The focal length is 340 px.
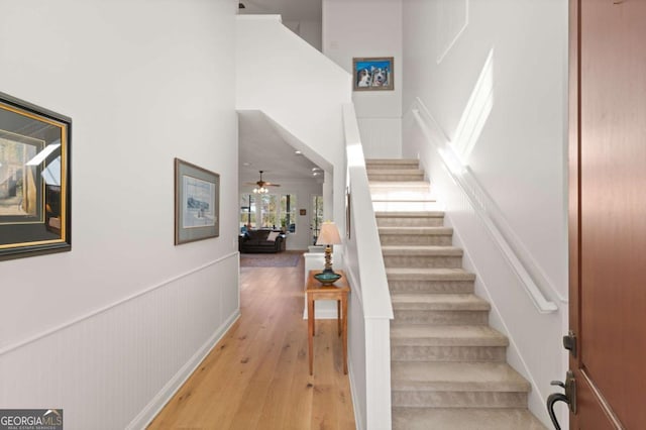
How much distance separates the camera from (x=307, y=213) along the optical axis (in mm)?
12383

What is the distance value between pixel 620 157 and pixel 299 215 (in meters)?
11.9

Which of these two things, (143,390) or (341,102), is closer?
(143,390)

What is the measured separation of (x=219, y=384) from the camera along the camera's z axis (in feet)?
8.99

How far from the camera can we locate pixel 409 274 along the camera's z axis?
2844 millimetres

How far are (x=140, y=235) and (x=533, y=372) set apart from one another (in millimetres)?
2610

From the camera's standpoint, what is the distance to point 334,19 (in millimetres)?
5926

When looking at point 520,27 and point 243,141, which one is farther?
point 243,141

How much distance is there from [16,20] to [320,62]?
11.6ft

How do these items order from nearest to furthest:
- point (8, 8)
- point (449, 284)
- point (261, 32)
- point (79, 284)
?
point (8, 8) < point (79, 284) < point (449, 284) < point (261, 32)

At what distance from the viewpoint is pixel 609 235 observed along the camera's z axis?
2.08ft

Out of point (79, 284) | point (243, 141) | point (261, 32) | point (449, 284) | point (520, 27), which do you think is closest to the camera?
point (79, 284)

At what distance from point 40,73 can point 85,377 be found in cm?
145

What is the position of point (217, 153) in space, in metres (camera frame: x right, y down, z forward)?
(-1.15, -0.66, 3.66)

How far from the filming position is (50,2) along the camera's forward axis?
1.50m

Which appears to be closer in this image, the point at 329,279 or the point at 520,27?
the point at 520,27

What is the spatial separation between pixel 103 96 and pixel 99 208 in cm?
61

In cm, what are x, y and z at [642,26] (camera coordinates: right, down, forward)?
(51, -30, 54)

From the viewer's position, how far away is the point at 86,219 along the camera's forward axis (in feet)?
5.63

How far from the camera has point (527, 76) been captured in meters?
2.09

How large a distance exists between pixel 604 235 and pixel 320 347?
3.19m

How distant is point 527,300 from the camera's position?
210cm

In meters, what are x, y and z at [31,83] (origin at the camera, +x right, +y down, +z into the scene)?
(-1.22, -0.55, 1.41)
